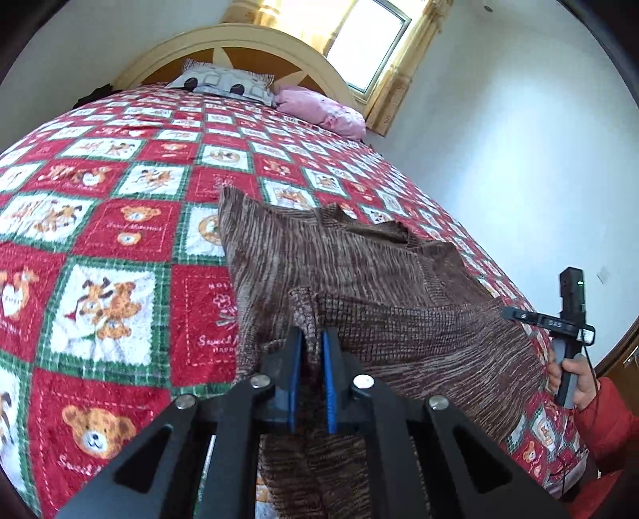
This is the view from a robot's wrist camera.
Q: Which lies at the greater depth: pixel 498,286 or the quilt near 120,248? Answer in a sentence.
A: Out of pixel 498,286 and the quilt near 120,248, the one further from the camera is pixel 498,286.
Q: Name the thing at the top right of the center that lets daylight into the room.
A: A window
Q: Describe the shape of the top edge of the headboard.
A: Curved, like an arch
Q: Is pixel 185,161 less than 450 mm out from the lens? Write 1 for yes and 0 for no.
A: 1
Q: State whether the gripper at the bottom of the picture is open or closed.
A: The gripper is open, with a gap between its two fingers.
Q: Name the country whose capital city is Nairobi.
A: Nairobi is the capital of Kenya.
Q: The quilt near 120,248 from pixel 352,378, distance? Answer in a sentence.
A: Pixel 352,378 lies at a distance from the quilt near 120,248 of about 190 mm.
